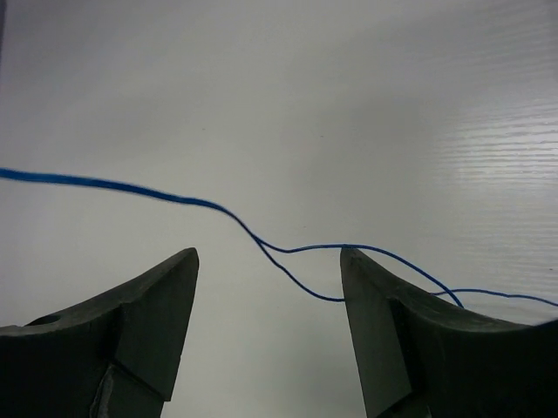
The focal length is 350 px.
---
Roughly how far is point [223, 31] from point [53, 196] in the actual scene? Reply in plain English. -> distance from point [223, 31] to point [53, 196] is roughly 32.0 cm
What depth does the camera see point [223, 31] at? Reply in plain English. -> From the lens, point [223, 31] is about 31.6 cm away.
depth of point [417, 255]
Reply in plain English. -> Looking through the camera, point [417, 255] is about 20.9 cm away.
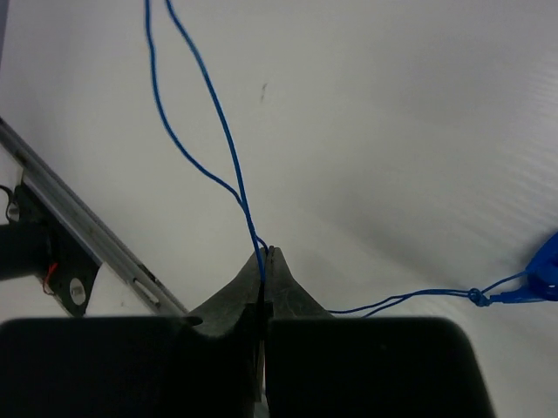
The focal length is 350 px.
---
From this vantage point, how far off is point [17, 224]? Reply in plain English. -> The distance from the camera to point [17, 224] is 37.6 cm.
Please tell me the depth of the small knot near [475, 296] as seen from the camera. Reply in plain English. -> From where the picture was taken, the small knot near [475, 296] is about 16.8 cm away.
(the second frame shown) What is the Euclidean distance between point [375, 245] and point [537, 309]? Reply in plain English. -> The Euclidean distance from point [375, 245] to point [537, 309] measures 7.9 cm.
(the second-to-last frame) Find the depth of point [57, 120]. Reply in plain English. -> From the lens, point [57, 120] is about 47.0 cm away.
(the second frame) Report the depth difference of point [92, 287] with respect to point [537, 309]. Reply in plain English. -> The depth gap between point [537, 309] and the farther point [92, 287] is 20.8 cm.
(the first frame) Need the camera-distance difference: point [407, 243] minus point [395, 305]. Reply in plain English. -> Seen from the camera, point [407, 243] lies further off than point [395, 305] by about 12.9 cm.
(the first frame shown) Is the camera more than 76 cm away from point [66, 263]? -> No.
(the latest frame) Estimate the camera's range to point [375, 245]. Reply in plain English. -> The camera is separated from point [375, 245] by 19.5 cm.
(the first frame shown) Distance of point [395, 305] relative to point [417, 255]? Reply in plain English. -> The Euclidean distance from point [417, 255] to point [395, 305] measures 13.7 cm.
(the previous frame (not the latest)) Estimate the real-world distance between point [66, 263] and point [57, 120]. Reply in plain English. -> The estimated distance from point [57, 120] to point [66, 263] is 20.2 cm.
